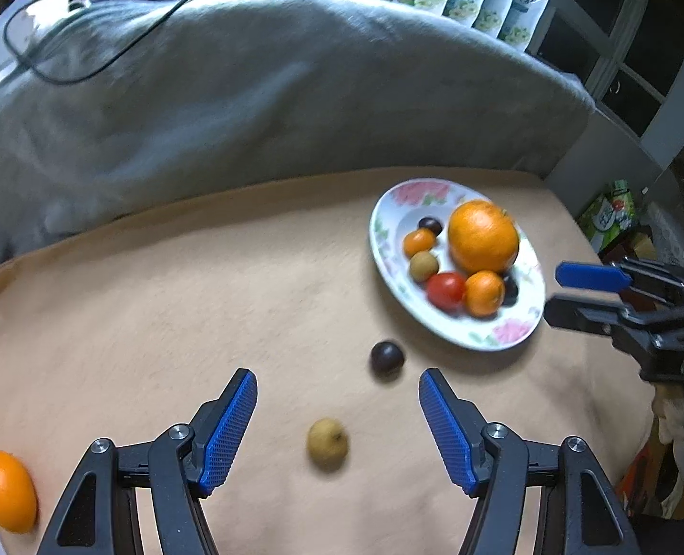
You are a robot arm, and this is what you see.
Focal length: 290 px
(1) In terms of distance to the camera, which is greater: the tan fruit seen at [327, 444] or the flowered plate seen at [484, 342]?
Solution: The flowered plate is more distant.
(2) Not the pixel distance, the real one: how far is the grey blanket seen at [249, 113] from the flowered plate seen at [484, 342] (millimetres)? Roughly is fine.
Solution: Roughly 241 mm.
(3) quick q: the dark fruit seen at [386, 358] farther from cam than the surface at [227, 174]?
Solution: no
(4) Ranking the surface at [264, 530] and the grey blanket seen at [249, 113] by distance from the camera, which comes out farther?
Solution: It's the grey blanket seen at [249, 113].
